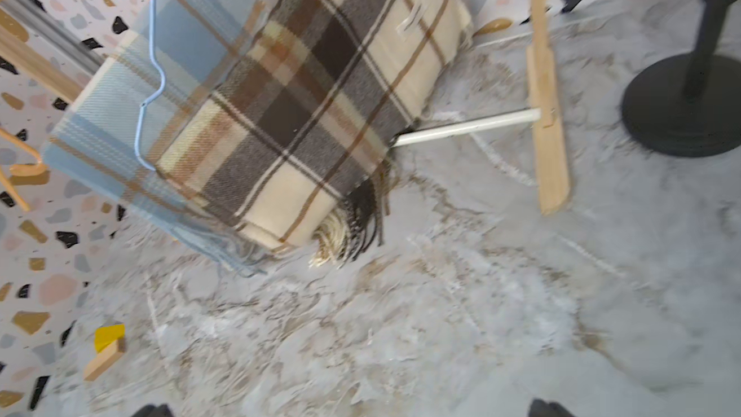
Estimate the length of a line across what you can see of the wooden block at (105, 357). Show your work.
Physical size ≈ 8.4 cm
Edge pixels: (84, 377), (124, 341)
Size in pixels = √((124 − 84)² + (377 − 341)²) = 54 px
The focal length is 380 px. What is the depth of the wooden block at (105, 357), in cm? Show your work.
Depth = focal length × physical size / size in pixels = 380 × 8.4 / 54 = 59.1 cm
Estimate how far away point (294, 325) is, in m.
0.478
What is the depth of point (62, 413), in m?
0.620
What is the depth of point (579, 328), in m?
0.343
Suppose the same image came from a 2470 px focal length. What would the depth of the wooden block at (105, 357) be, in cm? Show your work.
Depth = focal length × physical size / size in pixels = 2470 × 8.4 / 54 = 384.2 cm
